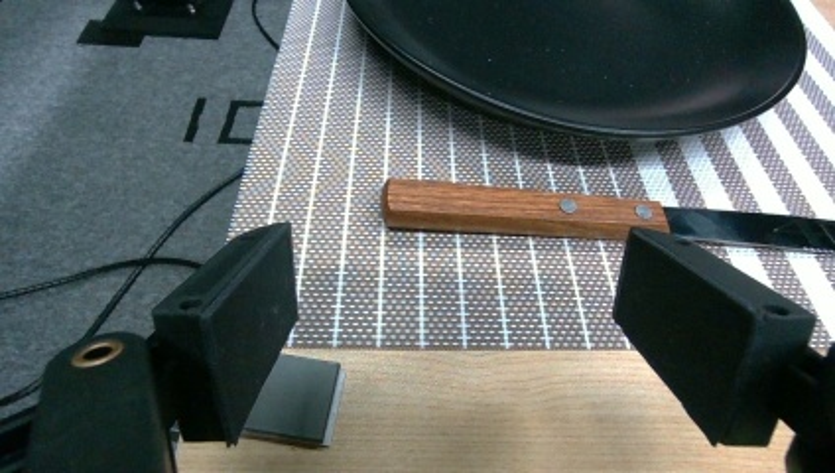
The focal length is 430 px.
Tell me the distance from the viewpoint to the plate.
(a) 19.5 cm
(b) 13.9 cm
a
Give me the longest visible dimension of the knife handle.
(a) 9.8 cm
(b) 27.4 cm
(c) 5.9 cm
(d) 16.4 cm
a
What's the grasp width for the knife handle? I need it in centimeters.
1.5 cm
